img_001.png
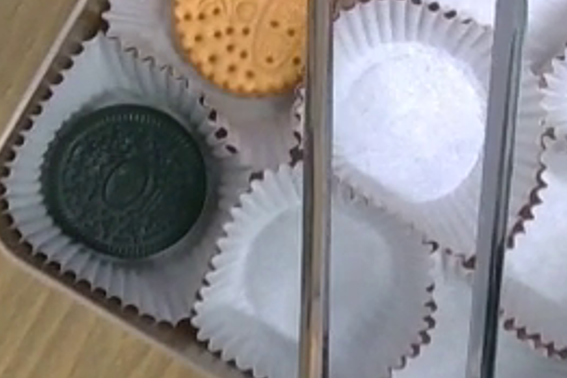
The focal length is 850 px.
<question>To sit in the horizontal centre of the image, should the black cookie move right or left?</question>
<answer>right</answer>
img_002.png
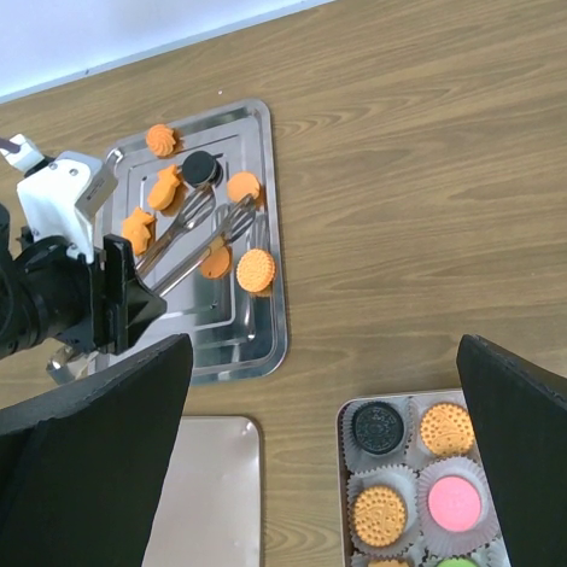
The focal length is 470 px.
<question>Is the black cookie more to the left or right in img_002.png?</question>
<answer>right</answer>
